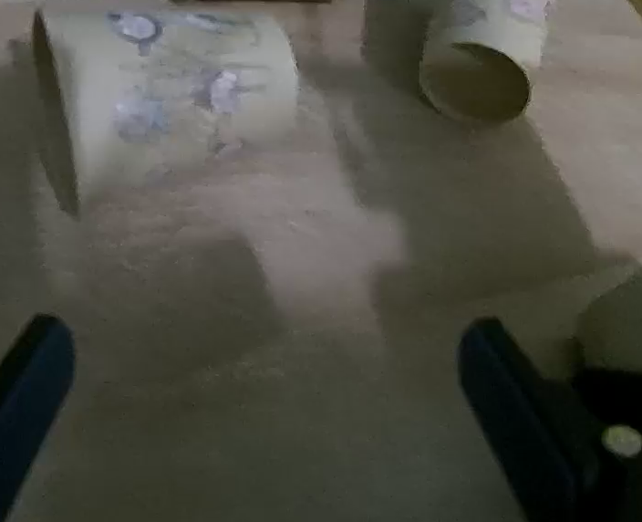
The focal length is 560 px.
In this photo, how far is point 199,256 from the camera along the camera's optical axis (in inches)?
7.77

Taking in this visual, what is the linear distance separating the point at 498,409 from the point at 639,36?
0.38 metres

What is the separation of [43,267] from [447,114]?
191mm

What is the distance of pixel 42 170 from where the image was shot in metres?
0.20

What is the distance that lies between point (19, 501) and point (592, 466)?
6.16 inches

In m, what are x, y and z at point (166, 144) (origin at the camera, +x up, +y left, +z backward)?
(0.036, 0.048, -0.168)

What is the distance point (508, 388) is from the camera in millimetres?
96

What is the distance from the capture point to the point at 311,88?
0.25 m

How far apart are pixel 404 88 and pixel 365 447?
0.17 meters

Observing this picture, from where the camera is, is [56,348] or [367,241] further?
[367,241]

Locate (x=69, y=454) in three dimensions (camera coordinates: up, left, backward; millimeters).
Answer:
(-64, 77, -156)

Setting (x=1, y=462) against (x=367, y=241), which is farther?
(x=367, y=241)

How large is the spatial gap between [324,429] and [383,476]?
2.6cm

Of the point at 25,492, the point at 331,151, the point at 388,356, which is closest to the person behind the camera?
the point at 25,492

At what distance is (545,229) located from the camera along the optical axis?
24.1cm

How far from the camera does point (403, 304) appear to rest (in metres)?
0.21

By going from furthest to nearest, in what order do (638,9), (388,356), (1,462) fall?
(638,9), (388,356), (1,462)

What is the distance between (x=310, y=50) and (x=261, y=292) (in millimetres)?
129

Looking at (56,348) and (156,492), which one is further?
(156,492)

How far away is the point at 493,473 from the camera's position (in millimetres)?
186

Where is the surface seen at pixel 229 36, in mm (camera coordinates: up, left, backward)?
(74, 30, -174)

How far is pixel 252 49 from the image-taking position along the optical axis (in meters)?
0.18

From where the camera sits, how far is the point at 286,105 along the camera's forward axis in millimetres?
192
